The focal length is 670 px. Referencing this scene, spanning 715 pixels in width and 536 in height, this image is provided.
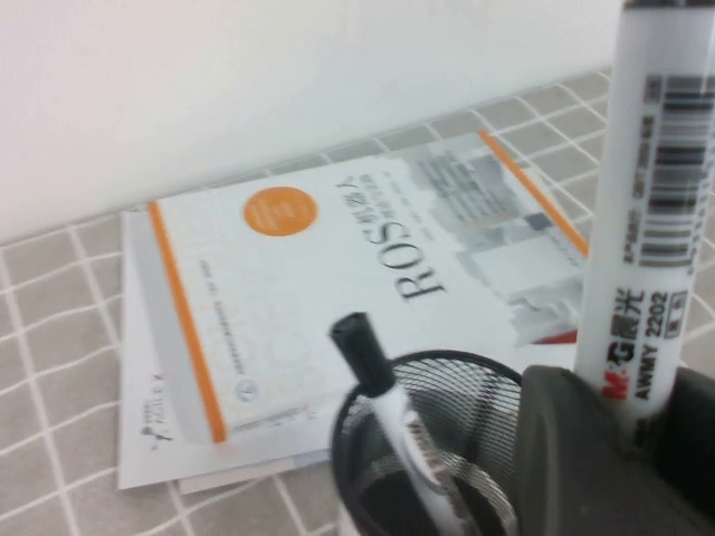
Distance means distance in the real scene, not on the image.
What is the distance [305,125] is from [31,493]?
0.32 meters

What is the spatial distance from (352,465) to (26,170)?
0.32 m

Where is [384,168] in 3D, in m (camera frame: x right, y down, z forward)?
(0.026, -0.081, 0.502)

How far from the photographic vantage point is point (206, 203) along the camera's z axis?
481 mm

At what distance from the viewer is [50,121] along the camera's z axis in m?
0.43

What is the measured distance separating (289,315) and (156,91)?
17.7 cm

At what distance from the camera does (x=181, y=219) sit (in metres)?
0.47

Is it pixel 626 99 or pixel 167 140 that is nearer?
pixel 626 99

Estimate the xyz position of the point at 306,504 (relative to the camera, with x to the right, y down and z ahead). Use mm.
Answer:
(-22, 115, 343)

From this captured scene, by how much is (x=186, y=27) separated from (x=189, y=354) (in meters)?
0.21

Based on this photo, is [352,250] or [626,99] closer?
[626,99]

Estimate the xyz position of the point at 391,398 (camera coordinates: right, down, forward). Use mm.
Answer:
(16, 47, 261)

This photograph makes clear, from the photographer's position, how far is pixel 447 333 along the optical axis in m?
0.40

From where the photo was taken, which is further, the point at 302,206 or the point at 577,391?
the point at 302,206

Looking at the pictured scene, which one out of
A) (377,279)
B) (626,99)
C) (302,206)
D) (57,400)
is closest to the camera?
(626,99)

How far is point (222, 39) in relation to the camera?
1.464ft

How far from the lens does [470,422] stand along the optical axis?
297 millimetres

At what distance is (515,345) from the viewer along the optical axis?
1.320 feet

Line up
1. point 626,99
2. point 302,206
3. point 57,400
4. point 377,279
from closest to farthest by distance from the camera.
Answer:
point 626,99 < point 57,400 < point 377,279 < point 302,206

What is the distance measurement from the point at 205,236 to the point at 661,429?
381 mm

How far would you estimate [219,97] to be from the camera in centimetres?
47.4

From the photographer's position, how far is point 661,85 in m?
0.09

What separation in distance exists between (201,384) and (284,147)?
0.23 metres
